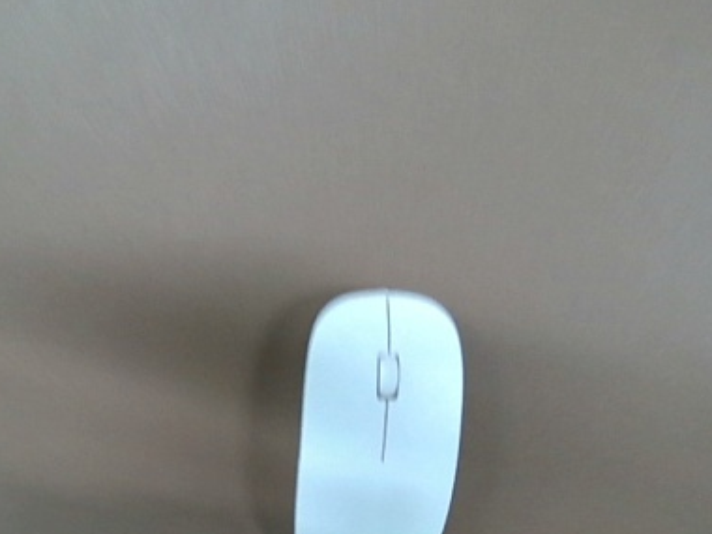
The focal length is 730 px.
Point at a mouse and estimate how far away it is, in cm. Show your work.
Location: (379, 431)
Opposite edges: (300, 428), (459, 440)
Size in the image = √((459 − 300)² + (440 − 428)²) = 159 px
Actual size ≈ 5.9 cm
Distance = focal length × actual size ÷ size in the image = 730 × 5.9 ÷ 159 = 27.1 cm
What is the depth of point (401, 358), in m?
0.258
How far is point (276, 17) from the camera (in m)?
0.236
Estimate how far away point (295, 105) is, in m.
0.244
